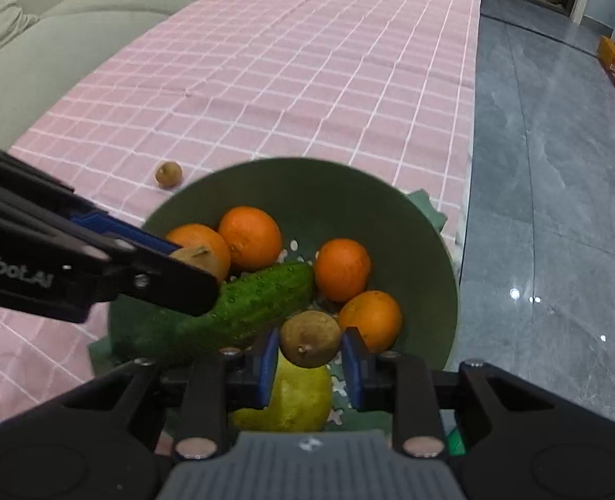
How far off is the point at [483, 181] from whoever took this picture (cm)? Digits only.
93.2
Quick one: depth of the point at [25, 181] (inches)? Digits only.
4.7
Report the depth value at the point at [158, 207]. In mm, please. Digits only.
233
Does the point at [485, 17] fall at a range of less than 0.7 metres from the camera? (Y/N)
N.
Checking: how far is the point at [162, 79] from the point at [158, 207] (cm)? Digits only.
34.3
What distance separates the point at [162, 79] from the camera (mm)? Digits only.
480
